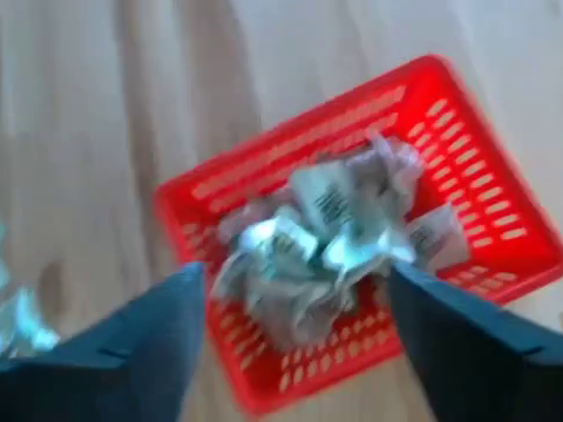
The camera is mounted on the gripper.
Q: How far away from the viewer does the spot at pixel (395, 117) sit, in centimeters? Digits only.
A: 21.1
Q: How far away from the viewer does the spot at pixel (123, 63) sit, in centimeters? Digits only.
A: 25.7
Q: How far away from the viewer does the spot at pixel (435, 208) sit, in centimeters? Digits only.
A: 21.9
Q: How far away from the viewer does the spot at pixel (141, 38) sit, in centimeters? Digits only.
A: 26.0
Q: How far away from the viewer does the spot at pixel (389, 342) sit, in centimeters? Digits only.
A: 16.4
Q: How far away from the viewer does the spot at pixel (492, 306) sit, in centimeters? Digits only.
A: 7.9
